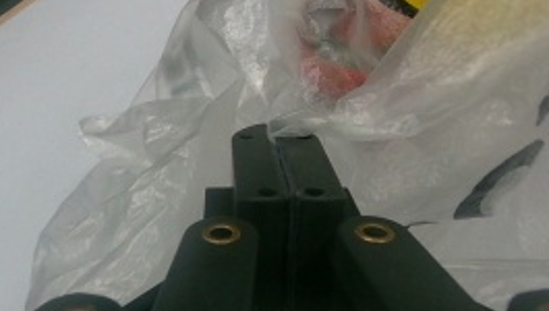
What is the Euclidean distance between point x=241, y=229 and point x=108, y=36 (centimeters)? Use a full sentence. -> A string stretched from point x=241, y=229 to point x=108, y=36 would measure 30 centimeters.
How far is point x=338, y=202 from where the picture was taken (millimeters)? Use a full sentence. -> Point x=338, y=202 lies at roughly 83 millimeters from the camera.
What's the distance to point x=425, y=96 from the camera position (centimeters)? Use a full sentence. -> Looking through the camera, point x=425, y=96 is about 13 centimeters away.
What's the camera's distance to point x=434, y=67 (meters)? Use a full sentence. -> Measured from the camera, point x=434, y=67 is 0.13 meters away.
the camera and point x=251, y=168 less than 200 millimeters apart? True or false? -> True.
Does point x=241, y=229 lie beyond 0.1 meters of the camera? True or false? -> False.
